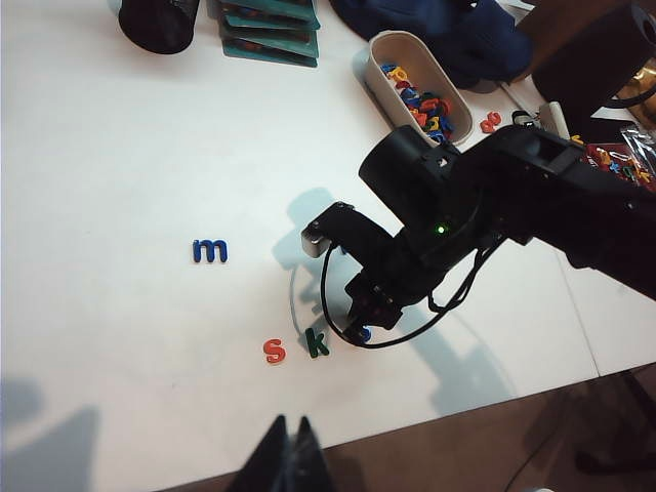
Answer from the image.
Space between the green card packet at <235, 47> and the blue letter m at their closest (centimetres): 25.7
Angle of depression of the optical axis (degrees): 58
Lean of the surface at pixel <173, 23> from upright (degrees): 30
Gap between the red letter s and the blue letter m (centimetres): 9.5
